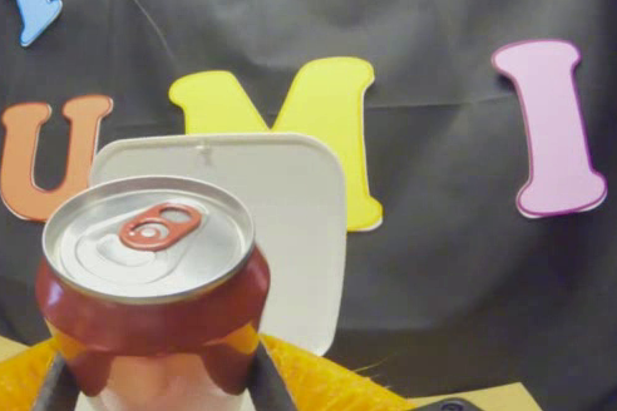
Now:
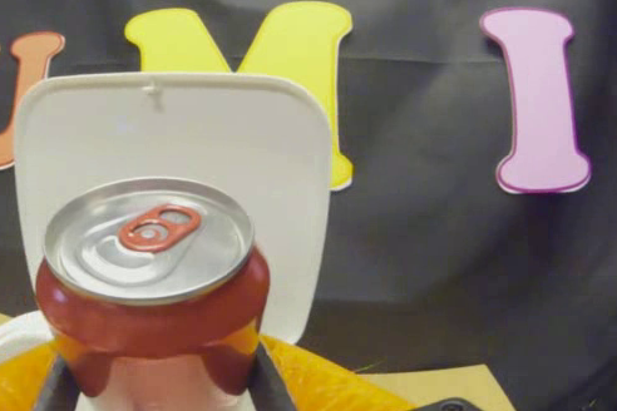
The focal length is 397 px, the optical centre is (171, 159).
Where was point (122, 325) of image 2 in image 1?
moved
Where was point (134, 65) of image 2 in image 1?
[179, 126]
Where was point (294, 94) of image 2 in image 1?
[313, 146]
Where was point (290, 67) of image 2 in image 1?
[320, 122]
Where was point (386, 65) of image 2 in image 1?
[408, 111]
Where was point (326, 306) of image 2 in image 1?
[352, 334]
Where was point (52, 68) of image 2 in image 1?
[102, 128]
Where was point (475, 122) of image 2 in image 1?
[493, 155]
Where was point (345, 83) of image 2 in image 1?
[371, 132]
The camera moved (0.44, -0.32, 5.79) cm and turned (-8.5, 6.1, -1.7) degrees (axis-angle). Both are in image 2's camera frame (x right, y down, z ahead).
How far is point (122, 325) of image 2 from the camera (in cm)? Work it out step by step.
In image 1: it moved, so can't triangulate
Estimated depth ≈ 8.3 cm
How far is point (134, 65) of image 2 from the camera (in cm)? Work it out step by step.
In image 1: (179, 126)
Lens distortion: too large to triangulate
Estimated depth ≈ 63.3 cm
